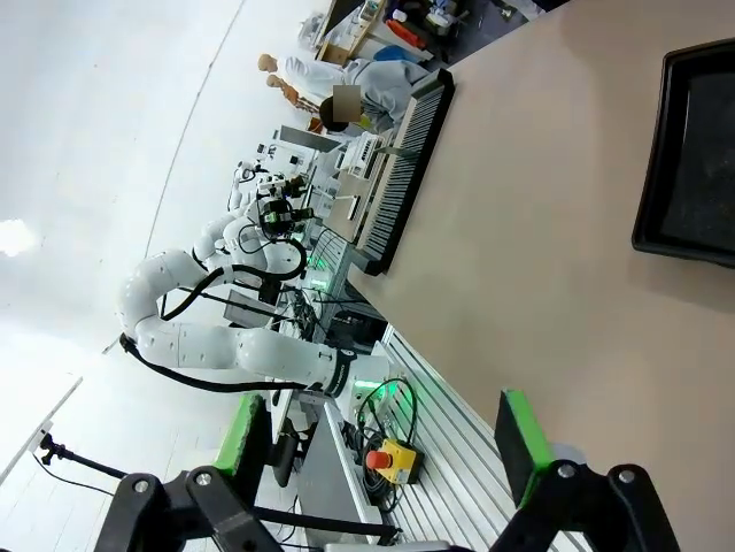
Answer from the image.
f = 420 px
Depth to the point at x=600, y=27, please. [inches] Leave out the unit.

15.5

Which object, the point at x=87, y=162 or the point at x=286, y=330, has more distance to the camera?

point at x=87, y=162

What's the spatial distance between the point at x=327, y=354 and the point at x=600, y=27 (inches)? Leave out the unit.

35.1

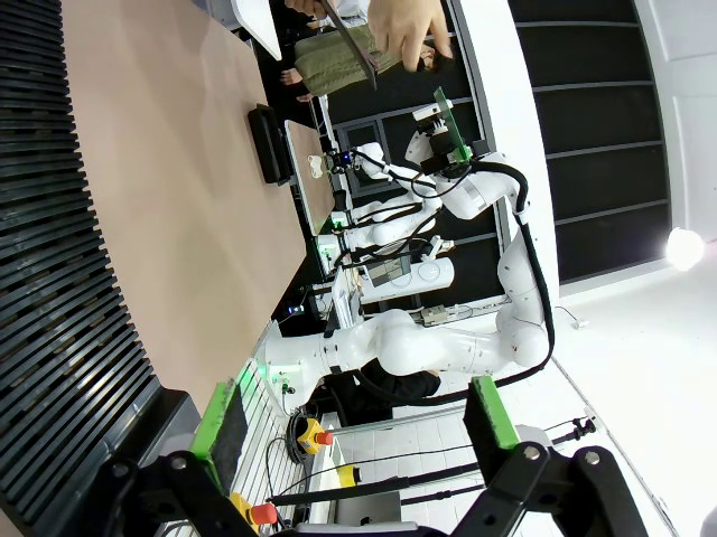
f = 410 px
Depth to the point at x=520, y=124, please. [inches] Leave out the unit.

169.1

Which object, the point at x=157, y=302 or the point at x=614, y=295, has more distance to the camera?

point at x=614, y=295

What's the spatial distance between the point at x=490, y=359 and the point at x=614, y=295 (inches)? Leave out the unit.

189.2

